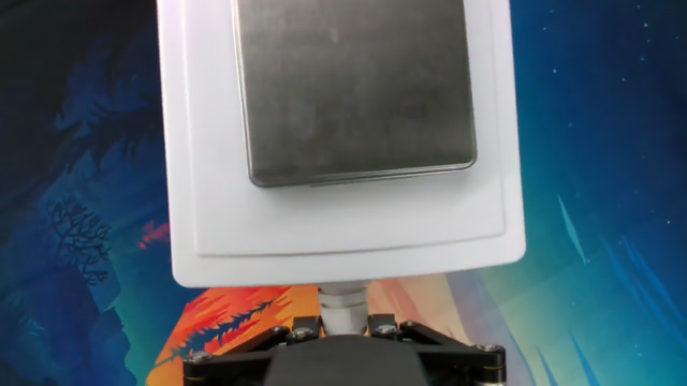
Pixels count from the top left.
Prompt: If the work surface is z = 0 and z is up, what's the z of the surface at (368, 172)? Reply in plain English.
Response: It's 8.3 inches up.

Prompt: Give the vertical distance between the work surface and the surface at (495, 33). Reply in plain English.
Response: It's 7.8 inches up.

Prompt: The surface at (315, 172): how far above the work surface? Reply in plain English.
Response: Its height is 8.2 inches.

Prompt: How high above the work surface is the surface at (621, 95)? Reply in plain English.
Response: Its height is 0.0 inches.

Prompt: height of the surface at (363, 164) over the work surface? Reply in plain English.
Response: Its height is 8.3 inches.

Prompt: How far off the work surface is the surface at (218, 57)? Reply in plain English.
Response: Its height is 7.9 inches.

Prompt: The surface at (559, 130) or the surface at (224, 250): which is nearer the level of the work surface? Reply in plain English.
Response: The surface at (559, 130) is lower.

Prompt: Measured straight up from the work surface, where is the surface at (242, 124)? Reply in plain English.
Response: It's 7.9 inches up.

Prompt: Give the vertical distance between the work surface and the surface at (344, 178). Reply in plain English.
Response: Its height is 8.2 inches.

